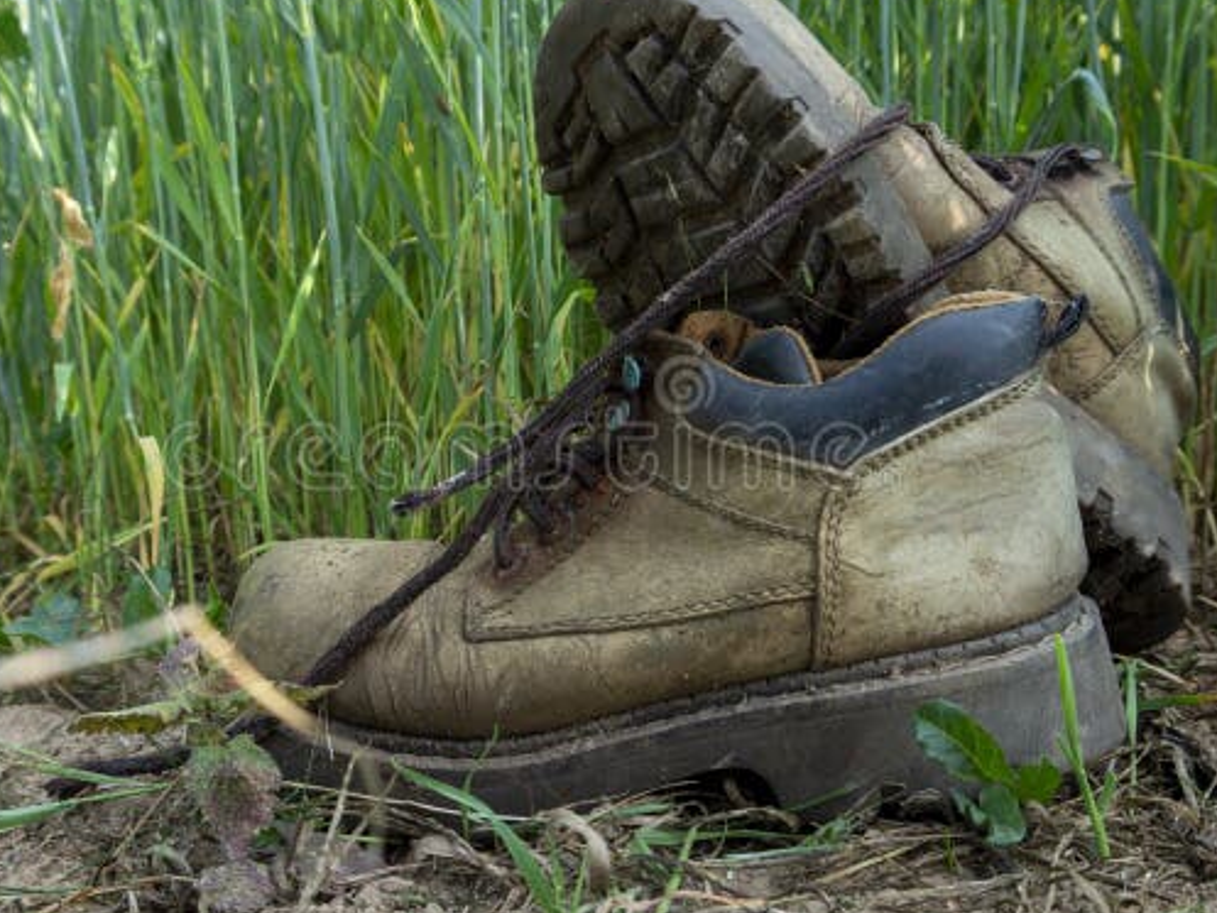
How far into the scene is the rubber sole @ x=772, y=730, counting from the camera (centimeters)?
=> About 64.9 cm
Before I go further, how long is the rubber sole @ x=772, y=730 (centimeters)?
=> About 28.0 cm
